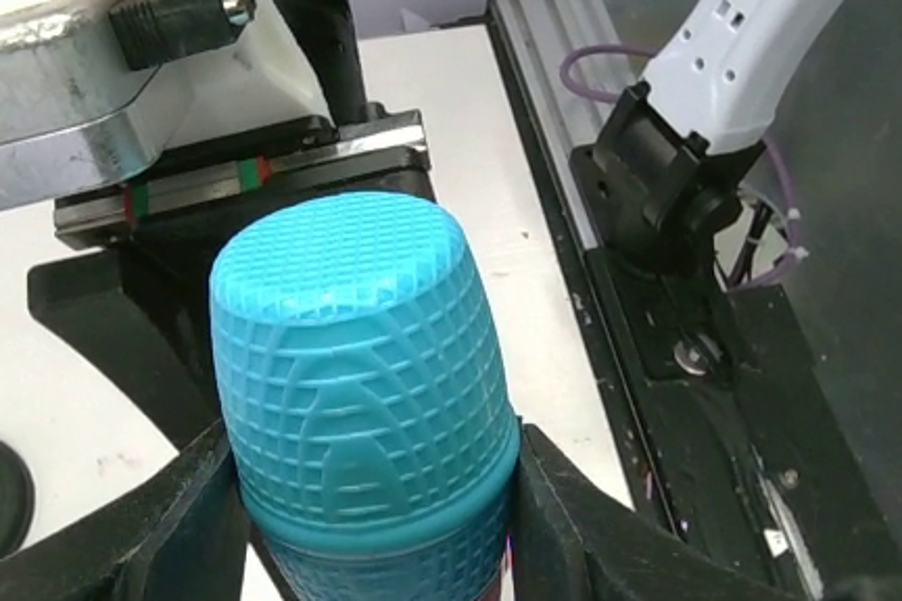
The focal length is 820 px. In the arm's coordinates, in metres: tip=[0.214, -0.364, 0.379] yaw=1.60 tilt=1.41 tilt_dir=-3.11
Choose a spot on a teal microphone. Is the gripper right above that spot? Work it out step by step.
Teal microphone: at (362, 418)
Where the gripper would land: (384, 444)
Offset right in the picture ≈ 0.000 m
Offset up in the picture ≈ -0.014 m (measured in the arm's xy plane; from this camera angle, the point appears above the landing spot)
Picture right, in the arm's axes = (cos(yaw), sin(yaw)) = (cos(1.60), sin(1.60)) = (-0.029, 1.000)
Picture up, in the arm's axes = (-sin(yaw), cos(yaw)) = (-1.000, -0.029)
Move = offset right * picture right + offset up * picture up = 0.000 * (-0.029, 1.000) + (-0.014) * (-1.000, -0.029) = (0.014, 0.000) m
New position = tip + move = (0.214, -0.364) + (0.014, 0.000) = (0.228, -0.364) m
Distance to move = sqrt(0.014^2 + 0.000^2) = 0.014 m
Lined up (within 0.02 m)? 0.014 < 0.02, so yes
